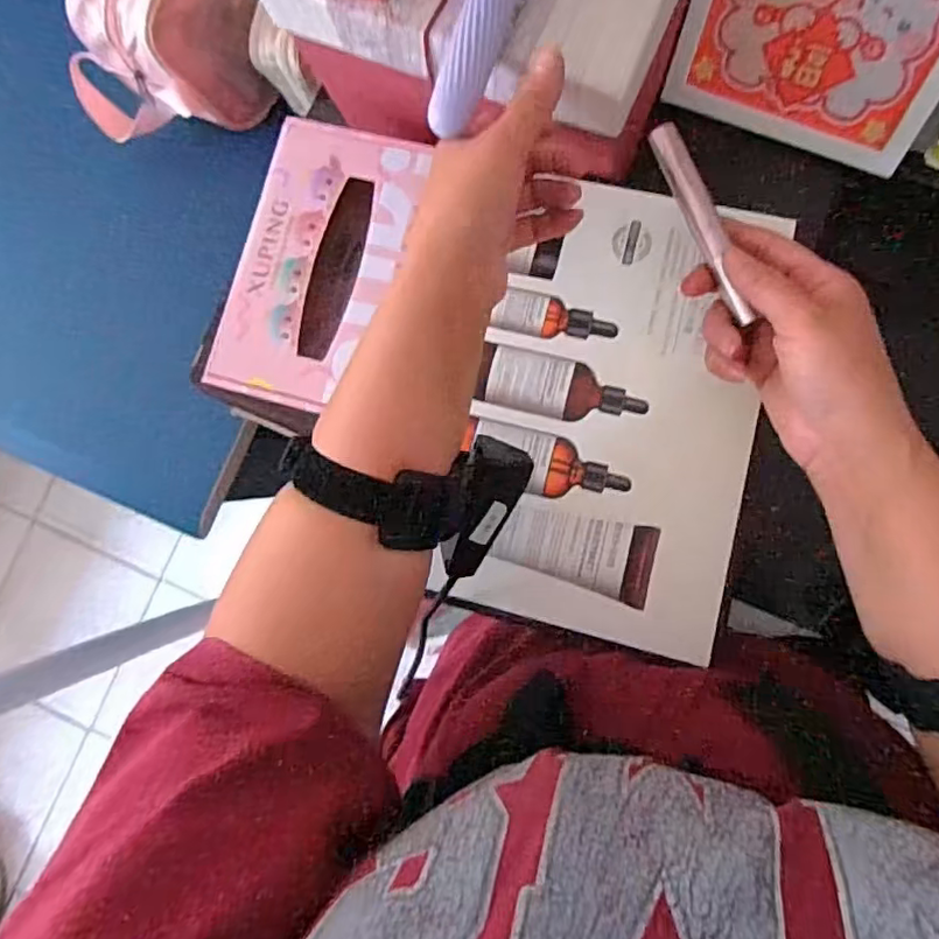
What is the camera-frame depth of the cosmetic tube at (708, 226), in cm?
35.1
